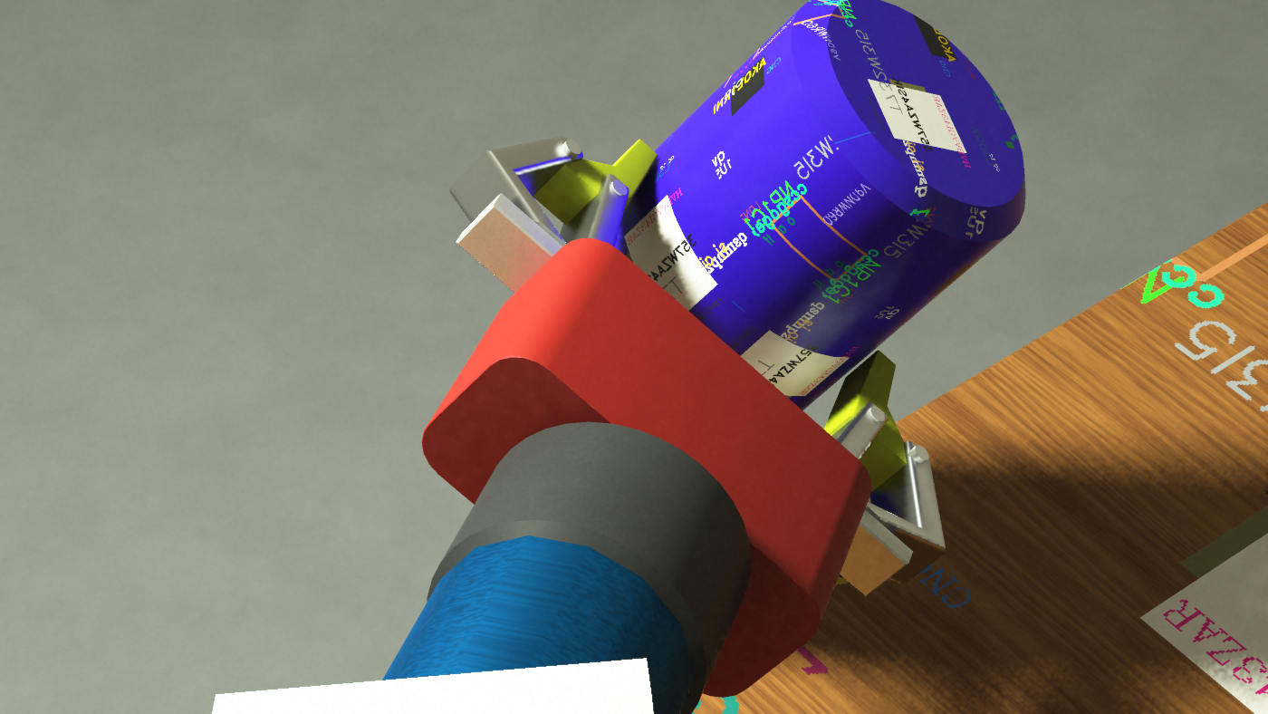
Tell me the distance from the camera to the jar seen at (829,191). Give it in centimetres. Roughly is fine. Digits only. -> 69
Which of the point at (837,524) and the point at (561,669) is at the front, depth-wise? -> point at (561,669)
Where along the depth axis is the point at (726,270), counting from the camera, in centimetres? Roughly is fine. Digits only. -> 71
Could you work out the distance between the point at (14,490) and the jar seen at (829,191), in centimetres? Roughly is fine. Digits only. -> 109
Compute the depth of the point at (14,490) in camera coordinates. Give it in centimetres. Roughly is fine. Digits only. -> 170
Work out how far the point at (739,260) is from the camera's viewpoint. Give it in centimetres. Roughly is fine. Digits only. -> 71
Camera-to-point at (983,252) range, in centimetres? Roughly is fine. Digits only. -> 71
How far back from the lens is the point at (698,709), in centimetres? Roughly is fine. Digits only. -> 79
